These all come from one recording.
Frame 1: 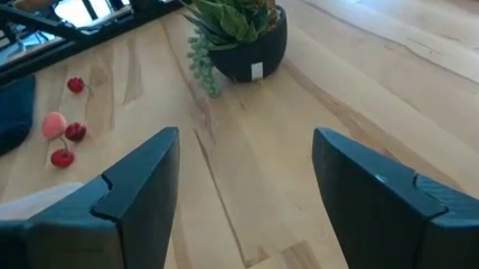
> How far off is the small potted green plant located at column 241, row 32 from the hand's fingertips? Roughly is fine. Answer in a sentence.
The straight-line distance between the gripper tips and the small potted green plant located at column 241, row 32 is 10 in.
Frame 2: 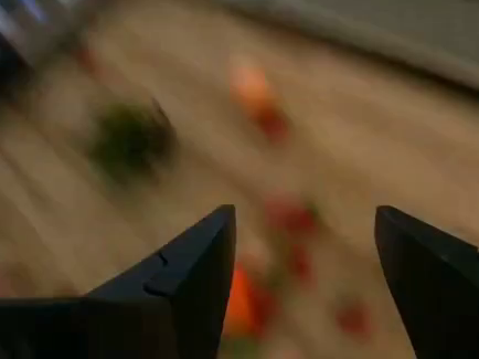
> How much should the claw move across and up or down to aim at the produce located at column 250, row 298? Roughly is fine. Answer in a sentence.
Relative to where the gripper currently aims, the produce located at column 250, row 298 lies 2 in left and 8 in down.
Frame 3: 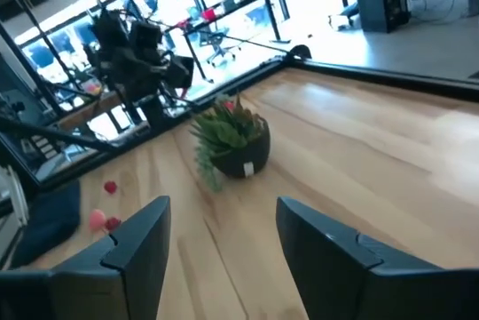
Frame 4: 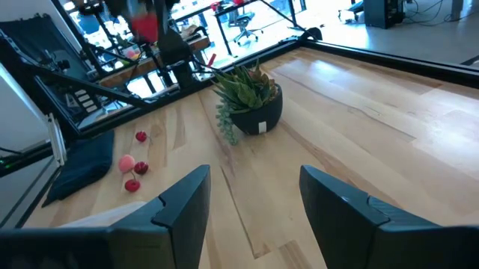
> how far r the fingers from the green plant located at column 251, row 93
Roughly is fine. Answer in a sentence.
Measured from the fingertips, the green plant located at column 251, row 93 is 10 in away.
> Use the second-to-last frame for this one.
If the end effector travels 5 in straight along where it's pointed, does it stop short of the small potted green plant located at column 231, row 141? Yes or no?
Yes.
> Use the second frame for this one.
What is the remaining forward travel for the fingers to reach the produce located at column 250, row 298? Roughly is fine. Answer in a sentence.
Along the gripper's pointing direction, the produce located at column 250, row 298 lies ahead of the fingertips by 8 in.
